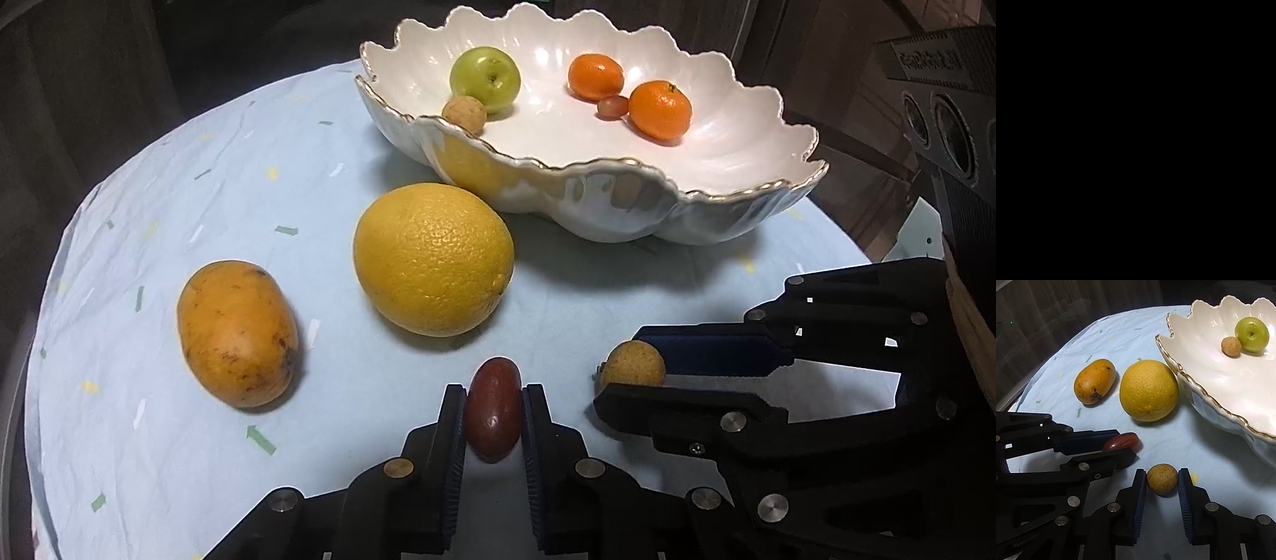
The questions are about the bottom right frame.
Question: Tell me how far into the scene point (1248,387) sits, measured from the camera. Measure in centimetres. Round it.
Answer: The depth is 15 cm.

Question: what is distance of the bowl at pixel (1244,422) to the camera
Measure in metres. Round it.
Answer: Close to 0.07 m.

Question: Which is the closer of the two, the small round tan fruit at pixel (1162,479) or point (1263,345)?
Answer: Should be the small round tan fruit at pixel (1162,479).

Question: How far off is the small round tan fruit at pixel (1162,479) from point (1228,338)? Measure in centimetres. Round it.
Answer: Around 18 cm, point to point.

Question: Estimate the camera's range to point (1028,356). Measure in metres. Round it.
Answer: The camera is 0.46 m from point (1028,356).

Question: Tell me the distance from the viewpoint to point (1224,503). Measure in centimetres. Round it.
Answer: Point (1224,503) sits about 10 cm away.

